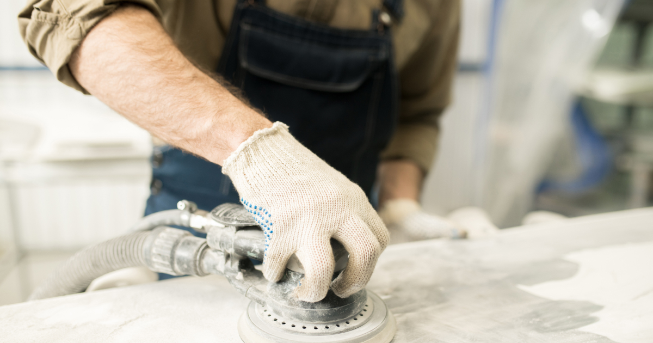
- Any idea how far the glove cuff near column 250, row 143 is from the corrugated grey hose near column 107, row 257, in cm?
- The distance is about 22.5 centimeters.
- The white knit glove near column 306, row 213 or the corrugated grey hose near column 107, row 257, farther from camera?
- The corrugated grey hose, I'd say.
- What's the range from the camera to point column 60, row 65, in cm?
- Roughly 57.8 centimeters from the viewpoint.
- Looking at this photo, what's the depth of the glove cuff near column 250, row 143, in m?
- It's roughly 0.518 meters from the lens.
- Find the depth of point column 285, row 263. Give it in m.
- I'd estimate 0.491 meters.
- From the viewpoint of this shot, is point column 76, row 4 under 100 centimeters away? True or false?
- True.
